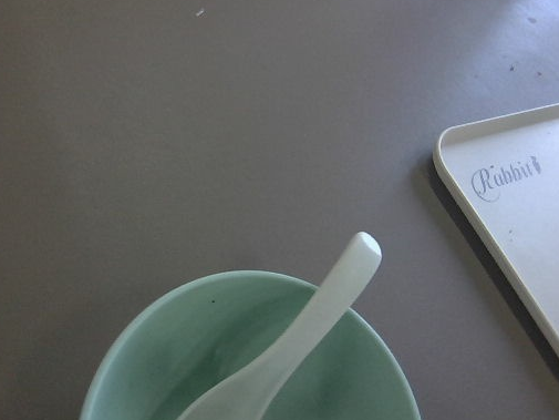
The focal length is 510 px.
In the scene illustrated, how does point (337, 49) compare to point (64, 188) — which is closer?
point (64, 188)

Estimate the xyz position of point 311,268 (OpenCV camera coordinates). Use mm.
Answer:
(19, 34, 299)

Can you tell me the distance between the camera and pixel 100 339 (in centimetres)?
23.7

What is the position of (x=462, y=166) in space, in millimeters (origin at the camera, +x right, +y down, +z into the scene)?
(139, -33, 395)

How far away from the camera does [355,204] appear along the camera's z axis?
33.8 centimetres

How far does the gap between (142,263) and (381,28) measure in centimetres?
31.4

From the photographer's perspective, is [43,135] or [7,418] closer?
[7,418]

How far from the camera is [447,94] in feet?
1.45

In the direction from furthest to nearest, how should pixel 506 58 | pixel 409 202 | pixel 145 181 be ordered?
pixel 506 58
pixel 409 202
pixel 145 181

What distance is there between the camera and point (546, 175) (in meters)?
0.43

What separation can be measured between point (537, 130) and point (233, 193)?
0.30 meters

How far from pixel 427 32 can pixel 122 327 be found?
0.39 meters

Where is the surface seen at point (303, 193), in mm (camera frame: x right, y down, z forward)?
(15, -11, 327)

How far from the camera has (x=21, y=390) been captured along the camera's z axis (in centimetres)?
21.5

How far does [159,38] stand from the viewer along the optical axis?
354 mm

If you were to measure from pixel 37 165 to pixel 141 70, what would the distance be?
0.10m

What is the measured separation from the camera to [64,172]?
275mm

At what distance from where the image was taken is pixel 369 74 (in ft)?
1.36

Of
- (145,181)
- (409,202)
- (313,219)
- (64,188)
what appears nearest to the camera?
(64,188)

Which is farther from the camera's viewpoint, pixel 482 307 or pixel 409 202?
pixel 409 202

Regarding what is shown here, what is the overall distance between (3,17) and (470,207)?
33.0 centimetres

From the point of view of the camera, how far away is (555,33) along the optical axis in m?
0.57

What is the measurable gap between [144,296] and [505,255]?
9.42 inches
